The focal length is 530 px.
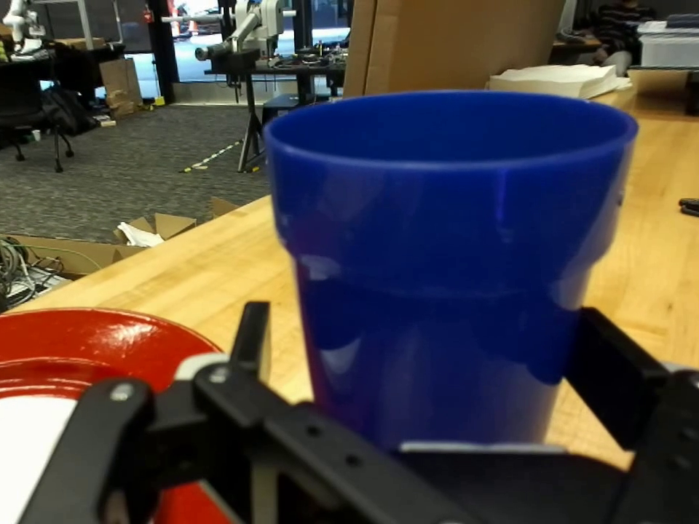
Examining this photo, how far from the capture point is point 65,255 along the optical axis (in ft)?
7.955

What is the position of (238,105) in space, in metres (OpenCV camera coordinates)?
(-1.386, -1.949, 6.591)

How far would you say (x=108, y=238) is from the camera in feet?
9.577

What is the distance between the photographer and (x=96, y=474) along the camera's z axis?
0.082 meters

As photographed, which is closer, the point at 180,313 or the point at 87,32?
the point at 180,313

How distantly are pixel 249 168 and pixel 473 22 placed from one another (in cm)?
338.7

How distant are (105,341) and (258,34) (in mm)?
4351

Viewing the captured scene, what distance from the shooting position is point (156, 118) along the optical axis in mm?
6216

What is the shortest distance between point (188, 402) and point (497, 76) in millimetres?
1096

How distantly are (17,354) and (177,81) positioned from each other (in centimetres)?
669.2

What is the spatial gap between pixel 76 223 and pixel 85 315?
10.685 feet

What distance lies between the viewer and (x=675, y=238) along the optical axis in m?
0.446

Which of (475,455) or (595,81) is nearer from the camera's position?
(475,455)

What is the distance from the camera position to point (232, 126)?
5475 millimetres

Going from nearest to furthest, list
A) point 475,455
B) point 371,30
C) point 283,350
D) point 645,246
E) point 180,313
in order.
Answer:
point 475,455
point 283,350
point 180,313
point 645,246
point 371,30

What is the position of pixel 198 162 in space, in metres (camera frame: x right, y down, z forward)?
(-1.236, -0.814, 4.306)

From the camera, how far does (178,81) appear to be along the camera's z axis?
628.8 cm

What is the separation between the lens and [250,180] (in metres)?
3.844

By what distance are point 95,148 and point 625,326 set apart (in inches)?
211.15

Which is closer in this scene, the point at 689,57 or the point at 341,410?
the point at 341,410

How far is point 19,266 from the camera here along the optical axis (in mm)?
2190

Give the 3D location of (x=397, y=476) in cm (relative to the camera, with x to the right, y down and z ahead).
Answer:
(0.7, 3.1, 7.8)

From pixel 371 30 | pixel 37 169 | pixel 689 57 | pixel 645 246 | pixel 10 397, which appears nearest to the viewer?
pixel 10 397
